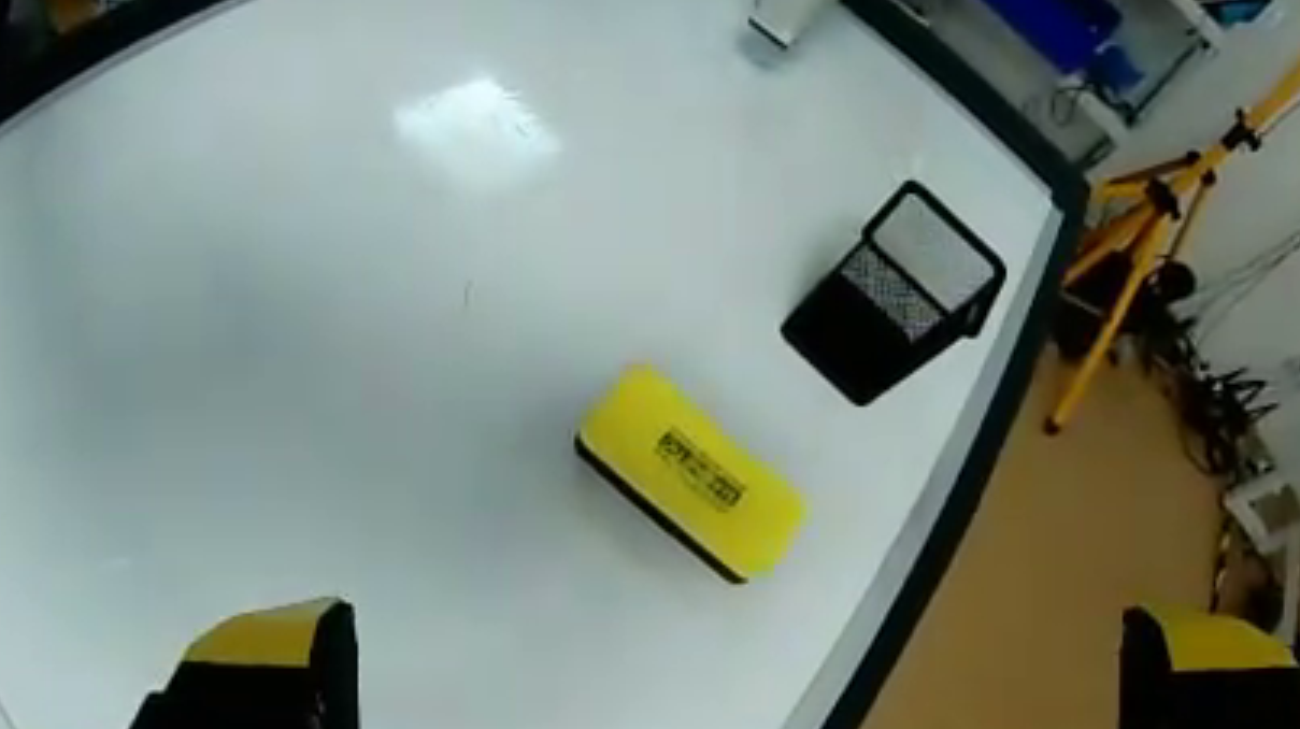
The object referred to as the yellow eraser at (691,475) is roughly 0.111 m long.
